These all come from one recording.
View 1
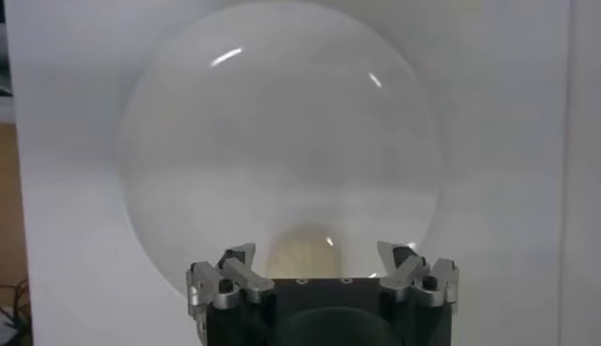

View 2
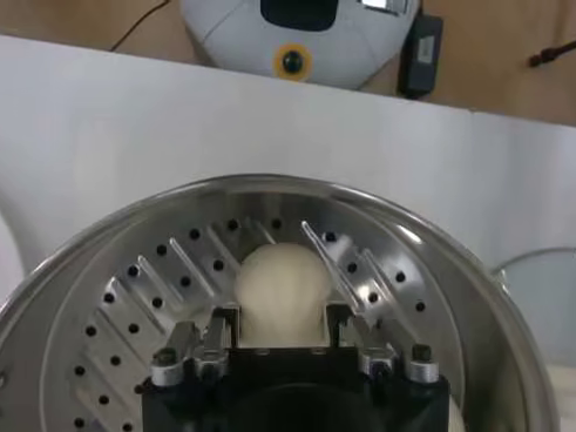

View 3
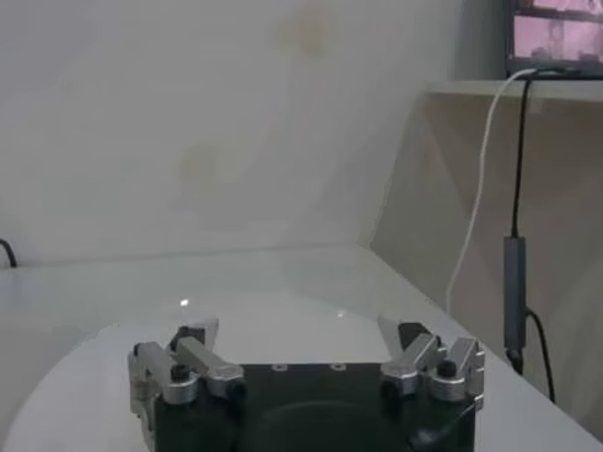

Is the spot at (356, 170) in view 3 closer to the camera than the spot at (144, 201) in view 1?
No
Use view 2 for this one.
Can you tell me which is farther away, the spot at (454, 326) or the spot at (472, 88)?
spot at (472, 88)
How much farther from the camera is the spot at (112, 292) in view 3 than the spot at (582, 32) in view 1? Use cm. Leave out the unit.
13.4
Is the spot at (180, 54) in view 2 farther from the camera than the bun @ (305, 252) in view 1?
Yes
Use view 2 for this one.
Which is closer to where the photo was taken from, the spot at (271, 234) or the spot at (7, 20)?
spot at (271, 234)
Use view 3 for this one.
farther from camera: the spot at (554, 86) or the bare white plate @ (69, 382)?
spot at (554, 86)
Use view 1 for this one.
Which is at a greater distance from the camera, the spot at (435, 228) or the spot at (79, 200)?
spot at (435, 228)
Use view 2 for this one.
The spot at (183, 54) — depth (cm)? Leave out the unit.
104.9
